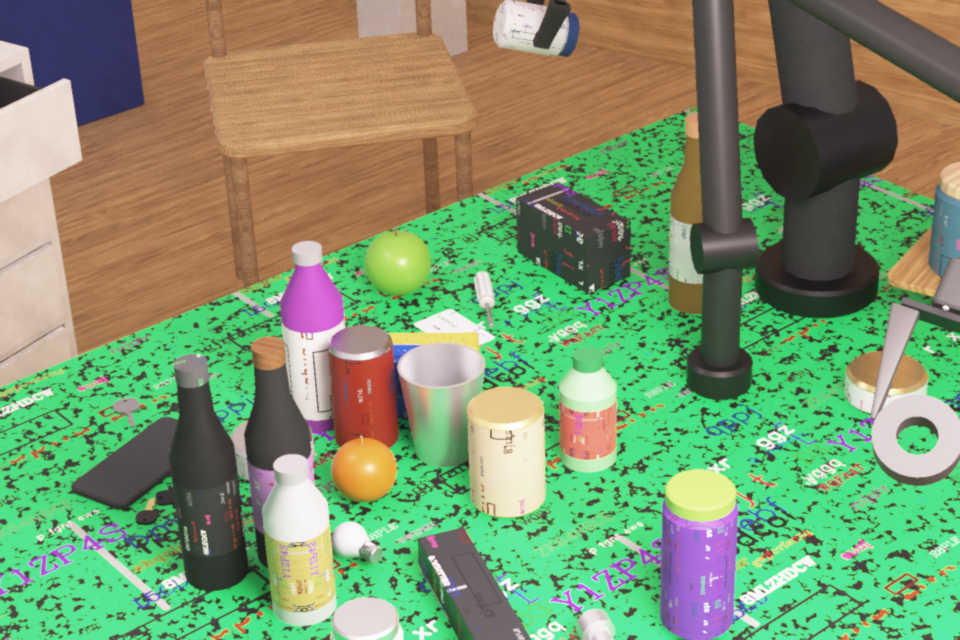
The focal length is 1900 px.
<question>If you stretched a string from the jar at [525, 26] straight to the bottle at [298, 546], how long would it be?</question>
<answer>About 1.04 metres.</answer>
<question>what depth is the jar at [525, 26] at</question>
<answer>About 2.51 metres.</answer>
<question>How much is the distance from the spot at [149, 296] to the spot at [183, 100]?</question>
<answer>About 0.94 metres.</answer>
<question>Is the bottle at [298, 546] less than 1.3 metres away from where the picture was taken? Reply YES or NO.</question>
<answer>NO.</answer>
